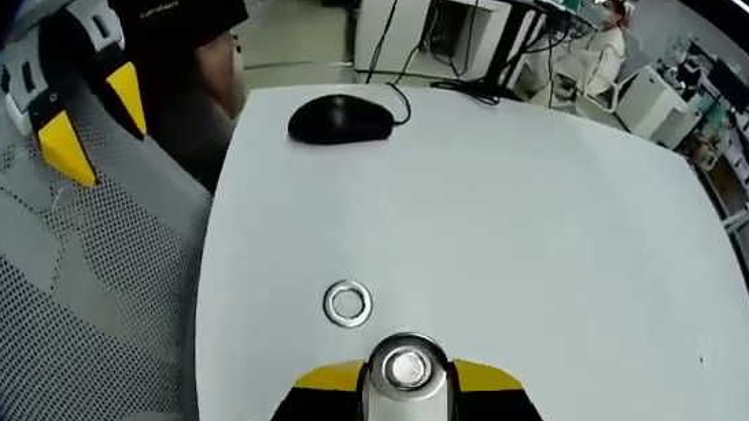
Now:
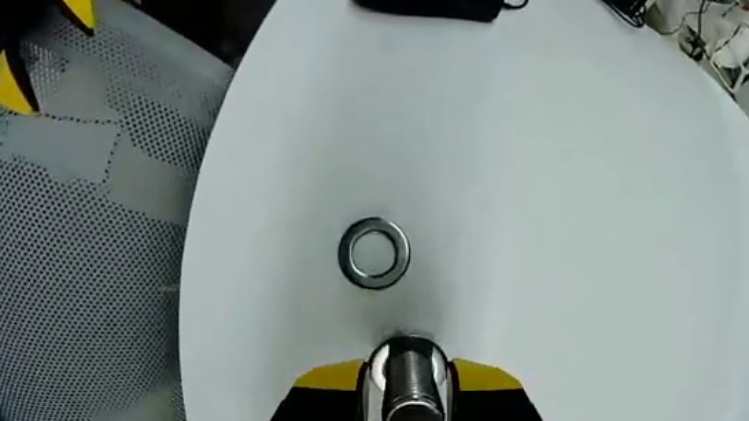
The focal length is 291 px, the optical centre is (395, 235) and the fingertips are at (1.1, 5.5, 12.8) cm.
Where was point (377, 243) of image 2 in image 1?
[349, 297]
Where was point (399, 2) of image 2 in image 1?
[323, 135]
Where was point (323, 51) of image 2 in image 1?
[278, 178]
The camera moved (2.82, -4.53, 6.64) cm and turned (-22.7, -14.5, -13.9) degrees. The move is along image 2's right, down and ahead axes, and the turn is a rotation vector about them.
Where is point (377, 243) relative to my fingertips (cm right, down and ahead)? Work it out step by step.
Same point in image 1: (349, 297)
Lens distortion: small
With the camera's turn undone = (349, 297) rotated by (22.7, 14.5, 13.9) degrees = (424, 177)
Disparity in y = 177 - 243 = -66 px
Pixels from centre = 177 - 235 = -58 px
Depth = (focal length · move down - pixels from centre · move ahead) / disparity = (291 · (-4.53) - (-58) · 6.64) / (-66) = (-1318.23 - (-385.12)) / (-66) = -933.11 / (-66) = 14.1 cm
Right of the camera = (x - centre x) · depth / focal length = (377 - 395) · 14.1 / 291 = -0.9 cm
Down from the camera = (y - centre y) · depth / focal length = (243 - 235) · 14.1 / 291 = 0.4 cm
From the fingertips = (right, down, depth) - fingertips = (-0.9, 0.4, 14.1) - (1.1, 5.5, 12.8) = (-2.0, -5.1, 1.3) cm
If I closed now, would that point be between the fingertips? no
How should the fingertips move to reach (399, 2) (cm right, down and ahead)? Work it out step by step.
Same point in image 1: (323, 135)
Lens distortion: too large to triangulate
Depth by eye ≈ 15.3 cm
Right of the camera ≈ 0.3 cm
Down from the camera ≈ -16.2 cm
From the fingertips = (right, down, depth) - fingertips = (0.3, -16.2, 15.3) - (1.1, 5.5, 12.8) = (-0.8, -21.7, 2.5) cm
If I closed now, would that point be between the fingertips? no
